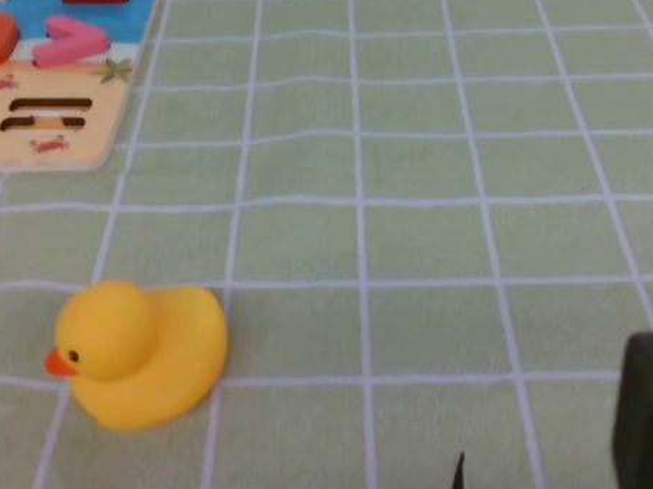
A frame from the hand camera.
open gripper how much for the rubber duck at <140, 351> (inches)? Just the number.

2.3

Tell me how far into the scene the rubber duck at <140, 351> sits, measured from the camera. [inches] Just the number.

11.0

